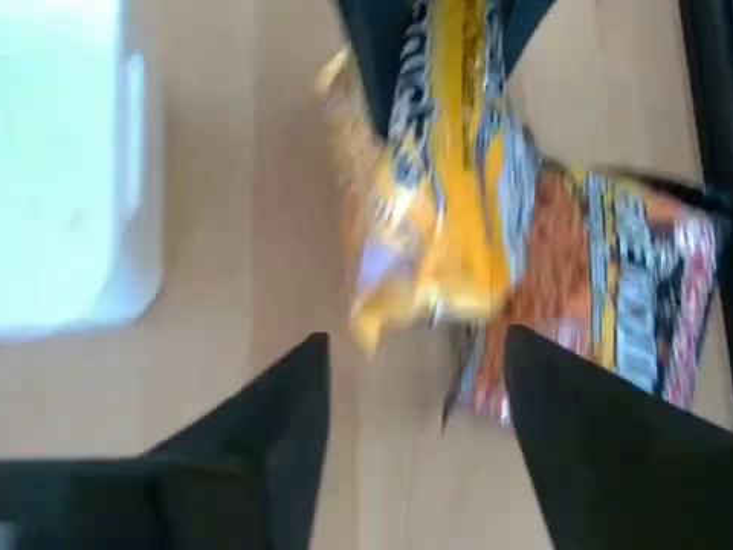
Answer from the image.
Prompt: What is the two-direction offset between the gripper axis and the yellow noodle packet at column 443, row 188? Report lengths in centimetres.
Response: 1.1 centimetres right; 3.1 centimetres up.

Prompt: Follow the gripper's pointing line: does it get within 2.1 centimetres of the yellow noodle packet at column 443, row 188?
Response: No.

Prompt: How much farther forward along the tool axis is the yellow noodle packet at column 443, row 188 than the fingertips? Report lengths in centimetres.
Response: Roughly 3.4 centimetres.

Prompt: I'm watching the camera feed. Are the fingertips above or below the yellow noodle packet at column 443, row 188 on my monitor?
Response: Below.

